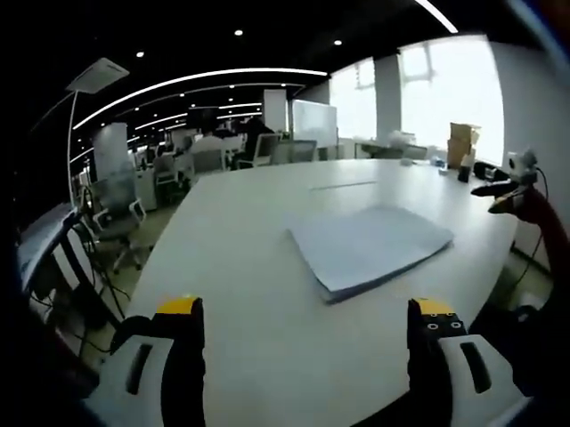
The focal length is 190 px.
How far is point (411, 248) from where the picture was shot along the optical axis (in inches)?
11.55

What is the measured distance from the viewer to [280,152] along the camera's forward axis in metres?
1.476

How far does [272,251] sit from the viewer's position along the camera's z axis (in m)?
0.315

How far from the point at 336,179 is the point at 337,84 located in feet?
14.734

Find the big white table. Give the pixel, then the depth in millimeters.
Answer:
(249, 221), 420 millimeters

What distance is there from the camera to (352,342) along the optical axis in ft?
0.508

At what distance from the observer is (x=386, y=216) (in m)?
0.420

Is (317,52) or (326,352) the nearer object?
(326,352)

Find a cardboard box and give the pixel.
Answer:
(463,142)

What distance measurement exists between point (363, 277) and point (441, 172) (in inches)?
47.51

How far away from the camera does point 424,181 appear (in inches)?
30.16

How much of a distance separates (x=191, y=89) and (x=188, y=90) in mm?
79

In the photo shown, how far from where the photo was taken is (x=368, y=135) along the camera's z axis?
3.439 meters

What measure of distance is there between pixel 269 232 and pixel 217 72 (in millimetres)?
4324

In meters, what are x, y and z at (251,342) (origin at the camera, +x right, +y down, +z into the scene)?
(-0.052, 0.134, 0.157)

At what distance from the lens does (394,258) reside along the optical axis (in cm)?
27.3

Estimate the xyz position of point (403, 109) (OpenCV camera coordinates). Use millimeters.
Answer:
(1700, -1733, 2449)

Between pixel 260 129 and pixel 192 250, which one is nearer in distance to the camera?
pixel 192 250

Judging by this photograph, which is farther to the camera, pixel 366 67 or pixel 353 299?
pixel 366 67
